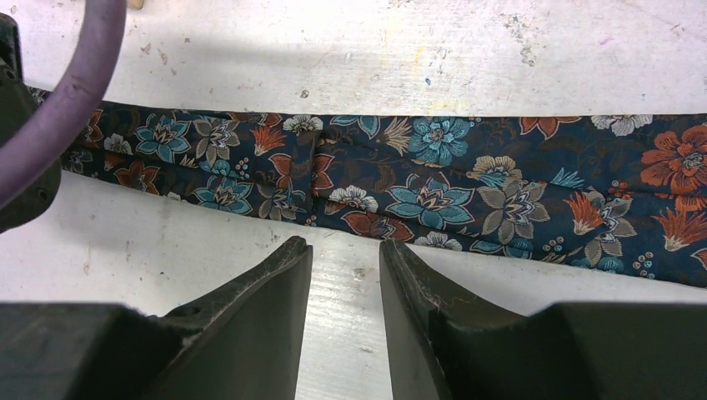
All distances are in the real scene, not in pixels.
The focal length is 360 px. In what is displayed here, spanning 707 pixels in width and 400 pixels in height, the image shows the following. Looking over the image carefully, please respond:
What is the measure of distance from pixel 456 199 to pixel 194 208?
16.0 centimetres

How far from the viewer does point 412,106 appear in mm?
198

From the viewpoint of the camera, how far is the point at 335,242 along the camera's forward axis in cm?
20.5

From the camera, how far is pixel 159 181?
0.754 feet

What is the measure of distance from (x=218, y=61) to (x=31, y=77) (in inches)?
6.43

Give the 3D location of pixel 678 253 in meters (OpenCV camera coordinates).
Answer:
(0.146, 0.024, 0.159)

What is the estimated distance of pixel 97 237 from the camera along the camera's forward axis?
0.249m

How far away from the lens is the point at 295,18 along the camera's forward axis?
0.219m

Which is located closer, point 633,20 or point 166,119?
point 633,20

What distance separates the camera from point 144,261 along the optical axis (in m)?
0.238

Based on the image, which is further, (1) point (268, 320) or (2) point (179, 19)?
(2) point (179, 19)

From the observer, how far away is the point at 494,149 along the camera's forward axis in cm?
18.1

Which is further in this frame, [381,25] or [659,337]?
[381,25]

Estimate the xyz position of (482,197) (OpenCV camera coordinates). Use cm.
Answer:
(6.5, -0.1, 18.0)

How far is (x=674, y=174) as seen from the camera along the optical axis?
16.1cm

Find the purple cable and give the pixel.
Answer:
(84, 92)

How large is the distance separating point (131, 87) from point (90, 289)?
143 mm

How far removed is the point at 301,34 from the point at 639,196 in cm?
19.6
